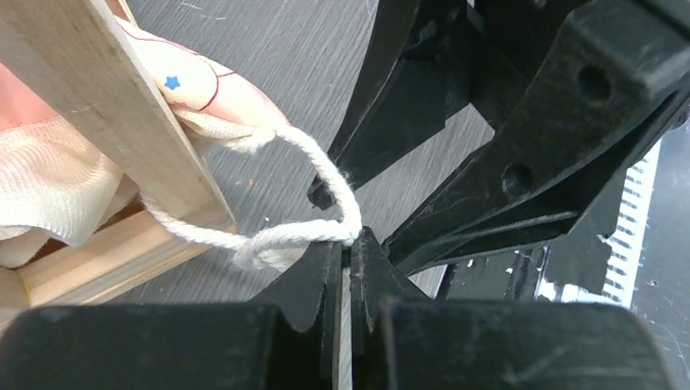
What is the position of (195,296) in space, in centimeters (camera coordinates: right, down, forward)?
(-9.7, 6.6, 28.8)

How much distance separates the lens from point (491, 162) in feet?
0.38

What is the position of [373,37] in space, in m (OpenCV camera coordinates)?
(0.009, -0.051, 0.141)

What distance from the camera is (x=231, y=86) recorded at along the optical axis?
13.8cm

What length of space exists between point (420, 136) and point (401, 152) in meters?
0.01

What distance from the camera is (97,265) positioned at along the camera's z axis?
6.70 inches

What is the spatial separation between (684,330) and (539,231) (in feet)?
0.81

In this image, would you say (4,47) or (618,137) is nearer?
(4,47)

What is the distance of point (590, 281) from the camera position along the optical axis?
0.32m

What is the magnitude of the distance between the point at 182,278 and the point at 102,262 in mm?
123

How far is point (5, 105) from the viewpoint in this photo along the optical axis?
11.2 cm

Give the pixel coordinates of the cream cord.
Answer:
[307,232]

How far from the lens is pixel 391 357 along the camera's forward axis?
0.108ft

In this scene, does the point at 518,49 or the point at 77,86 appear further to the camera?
the point at 518,49

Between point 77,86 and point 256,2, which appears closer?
point 77,86

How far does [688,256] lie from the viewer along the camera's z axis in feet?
1.08

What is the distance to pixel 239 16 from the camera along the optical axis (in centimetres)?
35.3

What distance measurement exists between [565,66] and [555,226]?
0.281 ft
